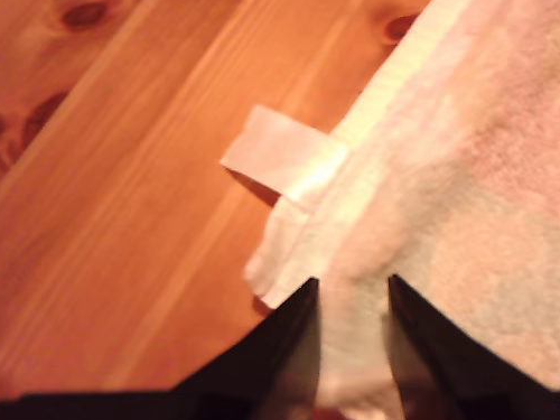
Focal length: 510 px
<question>The small white loop tag at 279,152 less wide than 1.2 centimetres? True or false?</question>
<answer>False</answer>
<question>The small white loop tag at 279,152 and the towel at 511,176: distance?</question>
<answer>8.6 centimetres</answer>
